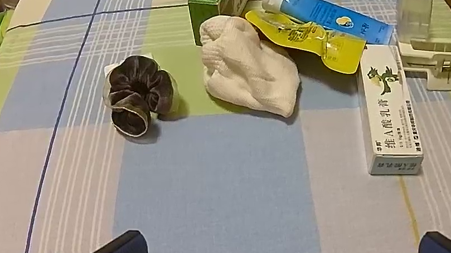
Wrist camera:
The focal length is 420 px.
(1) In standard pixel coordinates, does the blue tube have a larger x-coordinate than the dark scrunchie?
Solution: yes
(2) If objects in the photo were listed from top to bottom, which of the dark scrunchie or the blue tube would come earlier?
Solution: the blue tube
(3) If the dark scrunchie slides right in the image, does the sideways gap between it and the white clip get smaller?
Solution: yes
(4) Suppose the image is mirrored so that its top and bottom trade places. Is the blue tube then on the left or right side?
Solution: right
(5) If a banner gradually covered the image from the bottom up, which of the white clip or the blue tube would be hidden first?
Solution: the white clip
